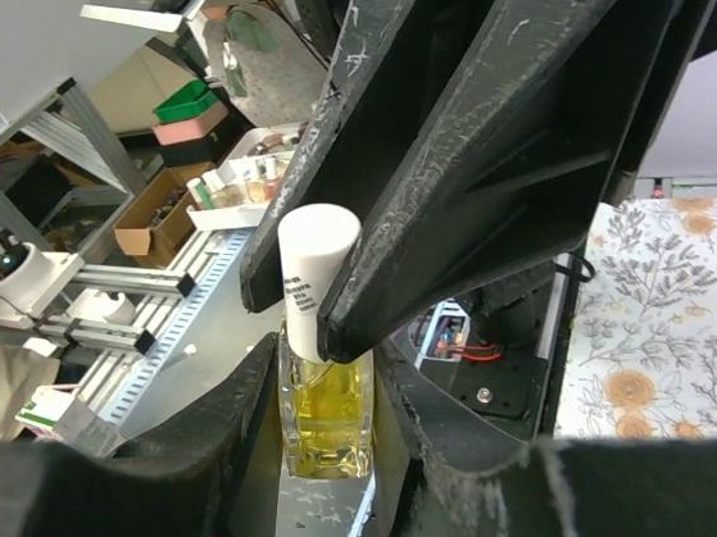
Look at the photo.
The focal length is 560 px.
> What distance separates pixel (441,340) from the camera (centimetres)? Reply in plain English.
The depth of pixel (441,340) is 60.2 centimetres.
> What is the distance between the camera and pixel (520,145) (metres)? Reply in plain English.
The distance from the camera to pixel (520,145) is 0.120 metres.
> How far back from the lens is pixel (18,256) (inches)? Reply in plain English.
Measured from the camera, pixel (18,256) is 34.3 inches away.
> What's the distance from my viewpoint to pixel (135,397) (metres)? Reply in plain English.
Pixel (135,397) is at a depth of 0.686 metres.
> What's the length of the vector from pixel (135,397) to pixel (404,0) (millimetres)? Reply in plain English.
Pixel (135,397) and pixel (404,0) sit about 679 millimetres from each other.
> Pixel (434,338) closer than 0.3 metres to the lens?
no
